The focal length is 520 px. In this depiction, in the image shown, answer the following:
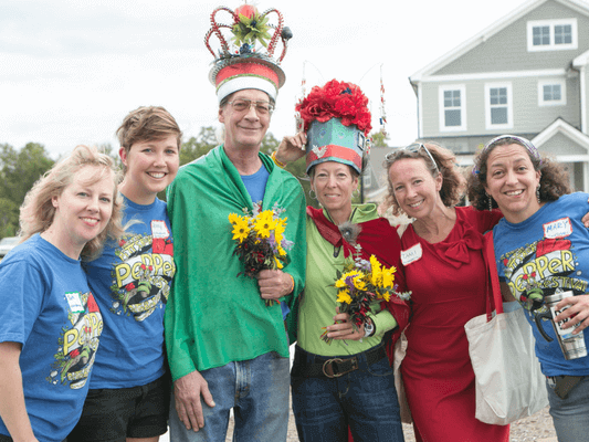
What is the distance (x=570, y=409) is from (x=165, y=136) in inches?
108

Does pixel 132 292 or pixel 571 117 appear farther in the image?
pixel 571 117

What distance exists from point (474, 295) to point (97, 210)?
7.59 feet

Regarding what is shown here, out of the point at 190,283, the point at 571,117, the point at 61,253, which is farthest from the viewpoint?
the point at 571,117

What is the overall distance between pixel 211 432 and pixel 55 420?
2.95 ft

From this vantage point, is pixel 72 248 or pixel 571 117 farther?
pixel 571 117

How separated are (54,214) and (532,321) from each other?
2667mm

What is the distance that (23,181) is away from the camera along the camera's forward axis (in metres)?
49.1

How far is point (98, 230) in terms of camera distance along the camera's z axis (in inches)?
101

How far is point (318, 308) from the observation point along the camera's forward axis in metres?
3.32

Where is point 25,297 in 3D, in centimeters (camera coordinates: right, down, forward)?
(-115, 33, 224)

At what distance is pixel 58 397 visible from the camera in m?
2.39

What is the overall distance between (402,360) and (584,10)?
21855mm

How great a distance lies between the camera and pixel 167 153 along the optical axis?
2.96m

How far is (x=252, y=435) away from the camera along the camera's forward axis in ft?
10.1

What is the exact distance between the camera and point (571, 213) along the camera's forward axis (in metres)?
2.97

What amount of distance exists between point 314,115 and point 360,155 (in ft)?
1.44

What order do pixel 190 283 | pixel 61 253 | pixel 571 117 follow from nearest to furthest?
pixel 61 253 < pixel 190 283 < pixel 571 117

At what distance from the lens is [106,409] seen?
270cm

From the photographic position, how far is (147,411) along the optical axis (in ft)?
9.49

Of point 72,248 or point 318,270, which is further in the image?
point 318,270

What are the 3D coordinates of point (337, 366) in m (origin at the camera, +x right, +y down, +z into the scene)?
(0.27, 0.91, 3.24)

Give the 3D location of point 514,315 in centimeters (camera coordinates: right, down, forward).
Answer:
(140, 60, 328)
